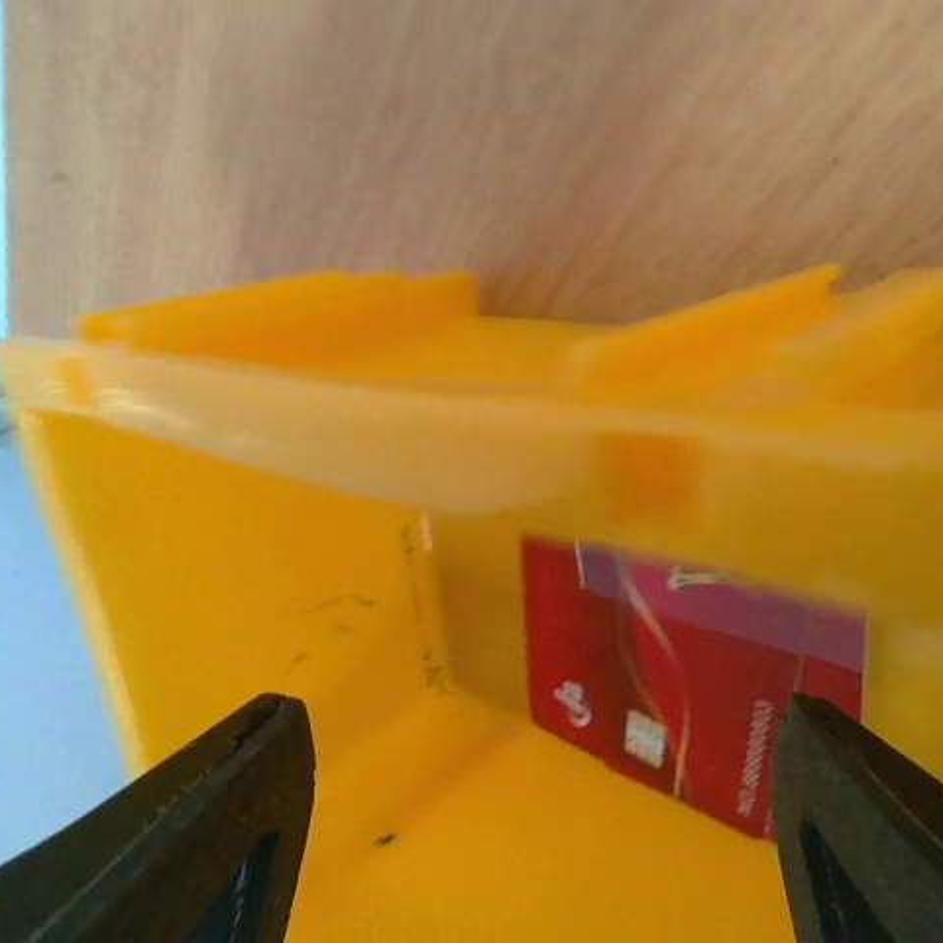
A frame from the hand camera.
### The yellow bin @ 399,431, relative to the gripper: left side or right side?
left

